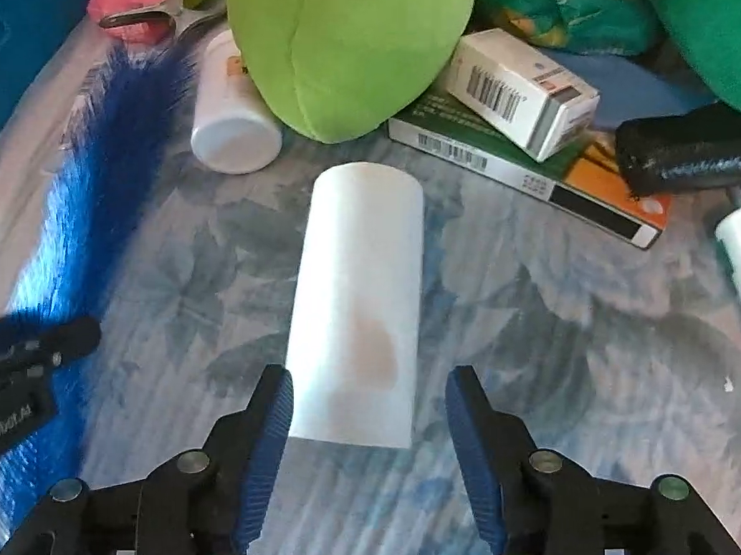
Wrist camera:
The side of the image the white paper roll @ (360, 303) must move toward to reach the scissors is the left.
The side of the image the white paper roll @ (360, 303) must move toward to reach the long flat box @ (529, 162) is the right.
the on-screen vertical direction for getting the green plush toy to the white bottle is down
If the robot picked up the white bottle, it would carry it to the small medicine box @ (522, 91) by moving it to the right in the frame.
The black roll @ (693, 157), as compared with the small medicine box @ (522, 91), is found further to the right in the image.
